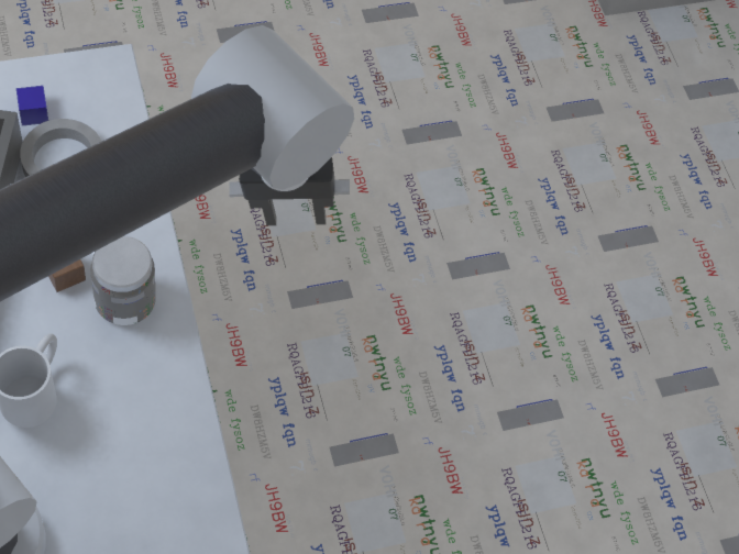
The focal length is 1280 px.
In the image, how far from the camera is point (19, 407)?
4.709 feet

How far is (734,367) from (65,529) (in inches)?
56.82

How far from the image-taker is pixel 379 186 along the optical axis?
2.534 meters

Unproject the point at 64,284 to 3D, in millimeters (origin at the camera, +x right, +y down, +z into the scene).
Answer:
(-375, 9, 1568)

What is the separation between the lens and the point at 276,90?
1080 millimetres

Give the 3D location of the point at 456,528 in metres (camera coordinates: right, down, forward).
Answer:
(0.151, 0.434, 2.218)

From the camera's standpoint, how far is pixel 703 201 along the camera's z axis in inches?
103.04

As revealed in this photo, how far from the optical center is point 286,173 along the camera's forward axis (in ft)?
3.656

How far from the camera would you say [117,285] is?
4.858ft

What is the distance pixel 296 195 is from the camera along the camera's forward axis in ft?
4.177

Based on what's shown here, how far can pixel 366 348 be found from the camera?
2.360 m
